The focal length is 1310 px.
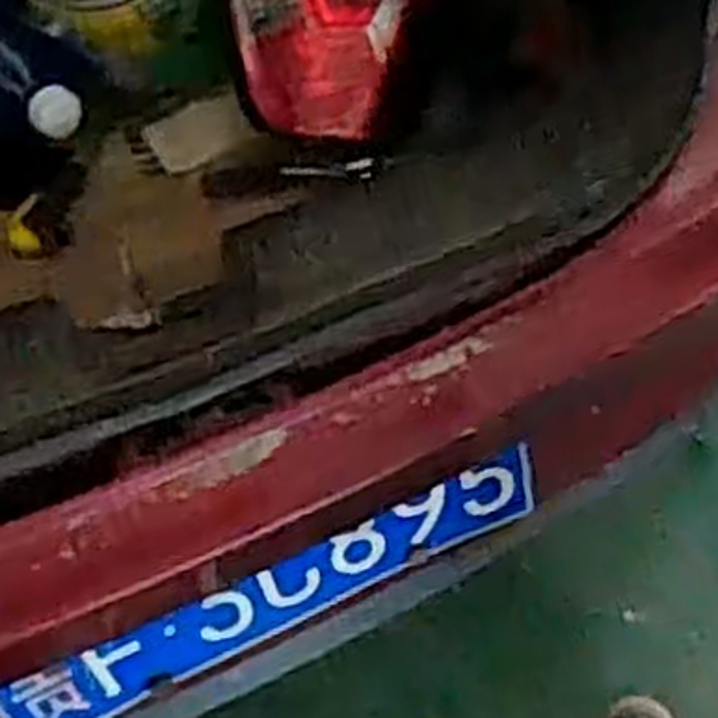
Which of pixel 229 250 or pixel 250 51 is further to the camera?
pixel 250 51

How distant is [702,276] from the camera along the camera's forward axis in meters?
0.905

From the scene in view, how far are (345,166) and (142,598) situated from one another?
39.8 cm

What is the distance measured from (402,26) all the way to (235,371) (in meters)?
0.356

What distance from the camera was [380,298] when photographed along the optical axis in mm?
864

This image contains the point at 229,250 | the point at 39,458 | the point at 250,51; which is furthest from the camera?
the point at 250,51

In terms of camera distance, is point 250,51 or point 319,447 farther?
point 250,51

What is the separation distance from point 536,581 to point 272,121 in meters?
0.718

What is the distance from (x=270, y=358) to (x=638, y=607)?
778 mm

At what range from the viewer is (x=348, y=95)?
1.034 m

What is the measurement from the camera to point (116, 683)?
1.014 m

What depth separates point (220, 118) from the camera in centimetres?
115.0

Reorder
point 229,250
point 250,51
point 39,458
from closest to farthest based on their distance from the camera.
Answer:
point 39,458, point 229,250, point 250,51

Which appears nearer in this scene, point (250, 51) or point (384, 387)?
point (384, 387)

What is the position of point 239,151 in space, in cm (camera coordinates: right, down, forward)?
(-9.9, -17.3, 113.2)

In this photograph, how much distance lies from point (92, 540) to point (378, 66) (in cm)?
44.0

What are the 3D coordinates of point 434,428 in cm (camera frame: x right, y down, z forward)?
(5.1, 4.7, 87.9)

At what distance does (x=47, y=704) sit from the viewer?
39.03 inches

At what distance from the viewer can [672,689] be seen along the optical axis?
1.418 meters

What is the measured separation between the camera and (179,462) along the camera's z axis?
2.785ft

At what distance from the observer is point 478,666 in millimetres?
1465

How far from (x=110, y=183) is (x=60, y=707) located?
429 millimetres

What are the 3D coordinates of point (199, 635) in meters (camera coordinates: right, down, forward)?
(-0.122, 0.213, 1.014)
